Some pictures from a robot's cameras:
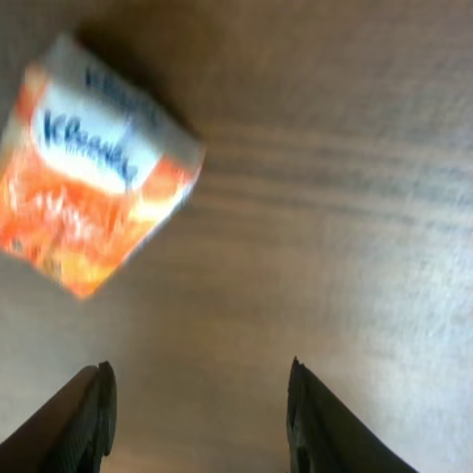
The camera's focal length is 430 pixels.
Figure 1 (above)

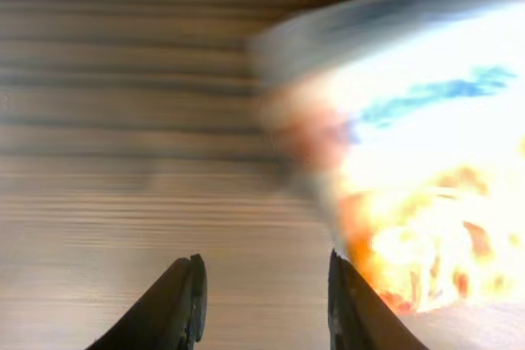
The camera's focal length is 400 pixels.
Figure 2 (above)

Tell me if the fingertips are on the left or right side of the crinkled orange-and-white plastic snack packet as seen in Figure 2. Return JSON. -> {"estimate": "left"}
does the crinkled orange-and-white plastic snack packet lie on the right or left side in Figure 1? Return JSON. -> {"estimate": "left"}
